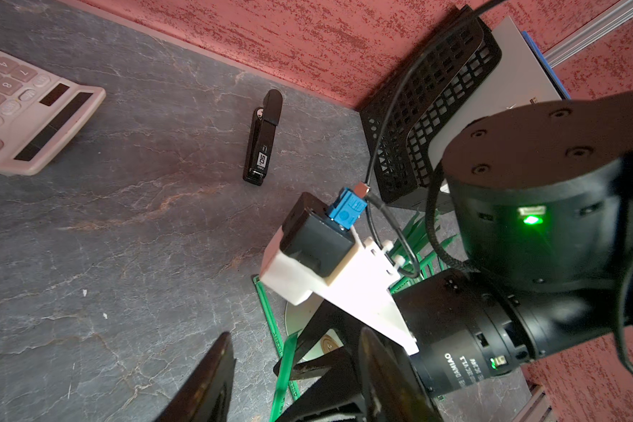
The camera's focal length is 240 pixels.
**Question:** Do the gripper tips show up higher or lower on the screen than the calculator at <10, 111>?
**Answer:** lower

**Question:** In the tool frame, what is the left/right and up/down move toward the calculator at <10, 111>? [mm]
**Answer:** left: 280 millimeters; up: 58 millimeters

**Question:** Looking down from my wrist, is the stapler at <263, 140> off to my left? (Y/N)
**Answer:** Y

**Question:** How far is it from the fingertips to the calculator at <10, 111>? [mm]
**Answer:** 343 millimeters

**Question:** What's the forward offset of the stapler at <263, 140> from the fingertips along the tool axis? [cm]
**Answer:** 31.5 centimeters

